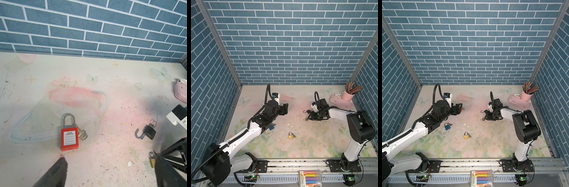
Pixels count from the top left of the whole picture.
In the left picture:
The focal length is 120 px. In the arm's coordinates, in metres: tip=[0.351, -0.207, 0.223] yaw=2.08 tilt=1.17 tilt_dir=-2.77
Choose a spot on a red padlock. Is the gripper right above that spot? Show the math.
Red padlock: at (69, 138)
Where the gripper would land: (78, 183)
Error right in the picture ≈ -0.037 m
Error up in the picture ≈ 0.082 m
Picture right, in the arm's axes = (cos(yaw), sin(yaw)) = (cos(2.08), sin(2.08)) = (-0.487, 0.873)
Picture up, in the arm's axes = (-sin(yaw), cos(yaw)) = (-0.873, -0.487)
Move = error right * picture right + error up * picture up = -0.037 * (-0.487, 0.873) + 0.082 * (-0.873, -0.487) = (-0.054, -0.072) m
New position = tip + move = (0.351, -0.207) + (-0.054, -0.072) = (0.297, -0.279) m
Distance to move = sqrt((-0.054)^2 + (-0.072)^2) = 0.090 m
Lined up (within 0.02 m)? 0.090 >= 0.02, so no
